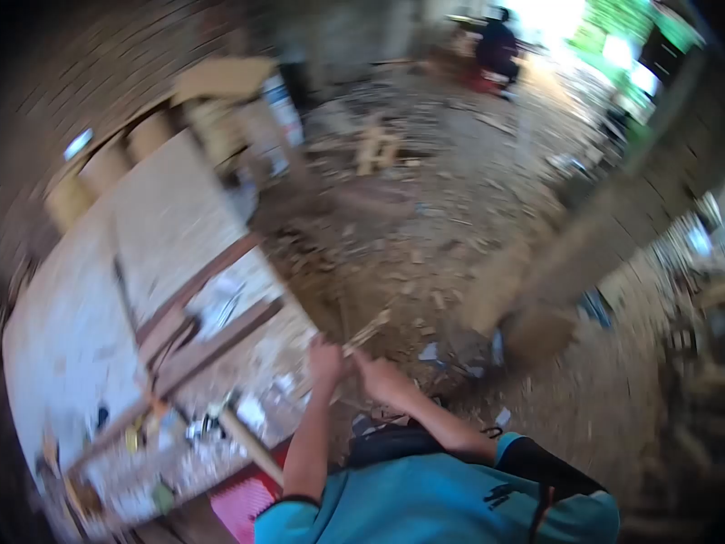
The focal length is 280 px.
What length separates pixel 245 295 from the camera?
0.632 m

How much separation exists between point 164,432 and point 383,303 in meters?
1.139

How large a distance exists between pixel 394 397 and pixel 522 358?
1.200m

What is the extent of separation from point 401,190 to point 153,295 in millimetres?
1545

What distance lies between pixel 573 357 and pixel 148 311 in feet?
6.859

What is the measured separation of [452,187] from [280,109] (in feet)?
4.448

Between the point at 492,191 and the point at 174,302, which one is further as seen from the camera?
the point at 492,191

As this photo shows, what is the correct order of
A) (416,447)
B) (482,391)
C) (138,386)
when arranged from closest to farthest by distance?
(416,447) < (138,386) < (482,391)

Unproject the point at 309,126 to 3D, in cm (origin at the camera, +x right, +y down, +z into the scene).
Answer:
(-45.3, -127.8, 217.6)

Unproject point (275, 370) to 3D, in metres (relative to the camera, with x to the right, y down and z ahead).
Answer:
(-0.195, 0.221, 0.575)

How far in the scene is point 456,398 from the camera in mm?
1255

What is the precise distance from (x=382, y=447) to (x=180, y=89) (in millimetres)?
2220

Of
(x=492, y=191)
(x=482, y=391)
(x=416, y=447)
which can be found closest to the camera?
(x=416, y=447)

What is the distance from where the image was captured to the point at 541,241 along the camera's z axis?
1.332 m

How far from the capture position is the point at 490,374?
4.196 ft

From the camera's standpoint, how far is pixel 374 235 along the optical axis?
1.665 m

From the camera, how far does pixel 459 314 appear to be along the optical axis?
4.570 feet

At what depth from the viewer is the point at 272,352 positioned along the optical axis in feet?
1.928

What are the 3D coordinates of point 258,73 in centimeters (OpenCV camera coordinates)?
(-69.4, -136.9, 144.7)

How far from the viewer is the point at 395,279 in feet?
5.006

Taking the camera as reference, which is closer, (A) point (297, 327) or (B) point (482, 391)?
(A) point (297, 327)

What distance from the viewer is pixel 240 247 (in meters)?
0.700
